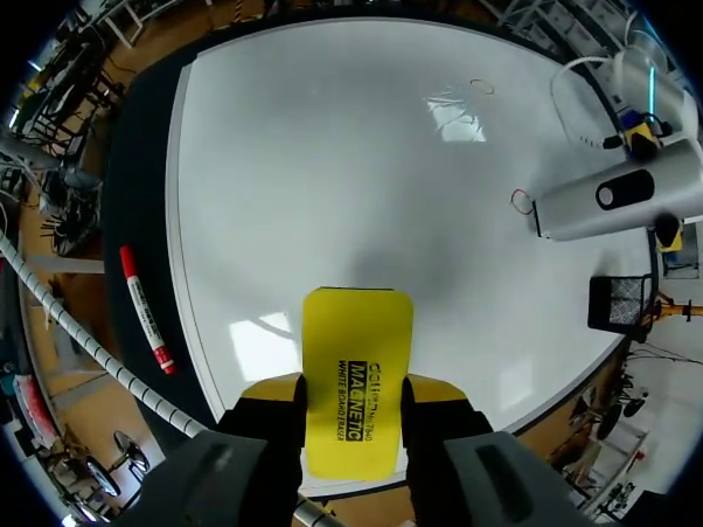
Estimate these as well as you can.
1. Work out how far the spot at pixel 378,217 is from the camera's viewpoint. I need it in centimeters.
20.2 centimeters
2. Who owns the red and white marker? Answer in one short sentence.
The photo can't tell me who owns the marker.
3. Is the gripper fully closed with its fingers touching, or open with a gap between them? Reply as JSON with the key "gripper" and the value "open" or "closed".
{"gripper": "open"}
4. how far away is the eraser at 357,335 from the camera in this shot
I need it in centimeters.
11.3 centimeters
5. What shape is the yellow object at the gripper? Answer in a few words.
A rectangle with rounded corners
